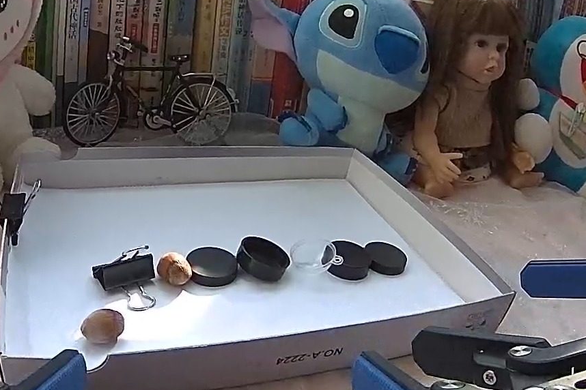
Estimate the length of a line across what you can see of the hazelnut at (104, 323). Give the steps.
True span ≈ 2.2 cm
Edges: (91, 345), (113, 309)
Apparent span = √((113 - 91)² + (345 - 309)²) = 42 px
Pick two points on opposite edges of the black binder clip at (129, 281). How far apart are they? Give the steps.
True span ≈ 3.4 cm
Edges: (118, 258), (143, 309)
Apparent span = √((143 - 118)² + (309 - 258)²) = 57 px
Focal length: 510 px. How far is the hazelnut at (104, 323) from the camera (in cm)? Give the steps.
Depth = focal length × true span / apparent span = 510 × 2.2 / 42 = 26.7 cm
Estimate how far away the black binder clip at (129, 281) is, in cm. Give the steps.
Depth = focal length × true span / apparent span = 510 × 3.4 / 57 = 30.4 cm
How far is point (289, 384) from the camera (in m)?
0.256
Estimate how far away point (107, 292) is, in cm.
29.8
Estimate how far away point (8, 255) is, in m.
0.279
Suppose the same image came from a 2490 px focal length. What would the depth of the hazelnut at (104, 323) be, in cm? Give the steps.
Depth = focal length × true span / apparent span = 2490 × 2.2 / 42 = 130.4 cm
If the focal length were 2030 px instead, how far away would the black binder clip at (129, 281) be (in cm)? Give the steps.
Depth = focal length × true span / apparent span = 2030 × 3.4 / 57 = 121.1 cm
